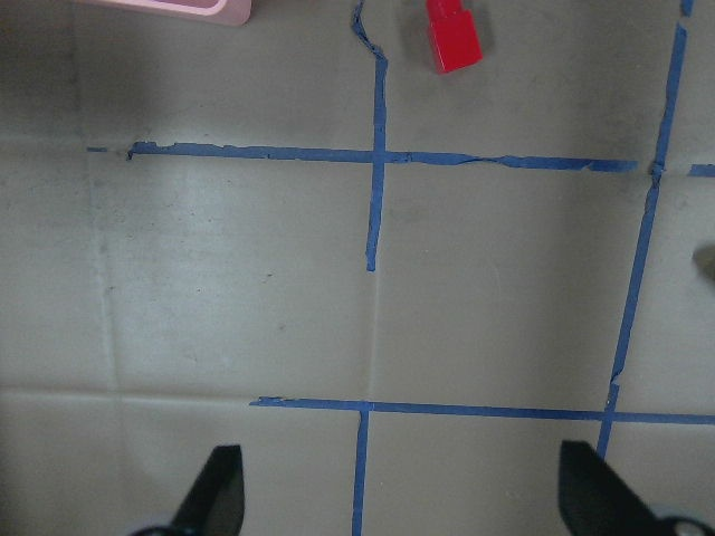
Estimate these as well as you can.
<question>Depth estimate for the surface at (415, 352), please.
a. 73.2 centimetres
b. 49.3 centimetres</question>
<answer>b</answer>
<question>How far is the surface at (244, 117) to the surface at (453, 401)?
a. 32.8 centimetres
b. 59.4 centimetres</question>
<answer>a</answer>
<question>Give me the direct distance from the surface at (516, 375) to the surface at (415, 352).
a. 6.4 centimetres
b. 2.6 centimetres
c. 4.1 centimetres
d. 10.2 centimetres</question>
<answer>d</answer>
<question>Estimate how far from the lens the surface at (435, 240) is.
a. 14.6 centimetres
b. 31.5 centimetres
c. 46.3 centimetres
d. 21.4 centimetres</question>
<answer>c</answer>
<question>Would you say the surface at (572, 190) lies more than 80 centimetres from where the camera is?
a. No
b. Yes</question>
<answer>a</answer>
<question>Quick one: depth of the surface at (293, 366)?
a. 109.7 centimetres
b. 49.9 centimetres</question>
<answer>b</answer>
<question>How far from the camera would you say the surface at (453, 401) is?
a. 23.7 centimetres
b. 50.7 centimetres</question>
<answer>b</answer>
<question>Is the surface at (516, 375) at less than 37 centimetres from the camera?
a. Yes
b. No</question>
<answer>b</answer>
